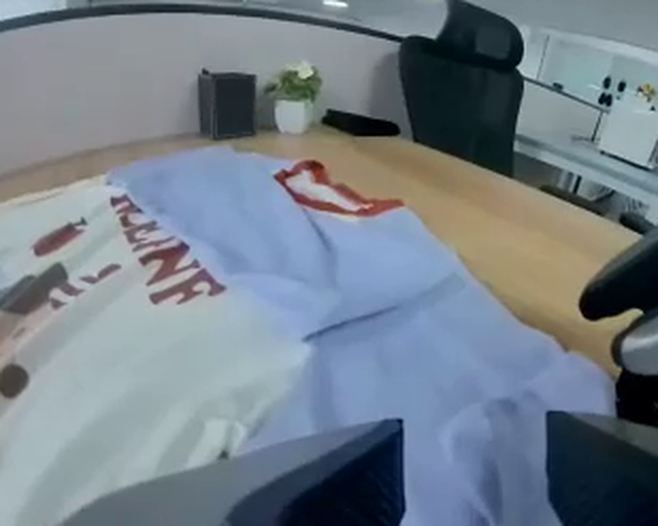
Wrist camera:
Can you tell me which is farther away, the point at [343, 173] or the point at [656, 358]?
the point at [343, 173]
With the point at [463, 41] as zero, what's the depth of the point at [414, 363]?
-23.1 inches
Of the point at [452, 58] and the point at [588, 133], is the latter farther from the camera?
yes
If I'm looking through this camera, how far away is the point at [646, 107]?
35.2 inches
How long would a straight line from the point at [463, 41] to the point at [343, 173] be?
25.8 inches
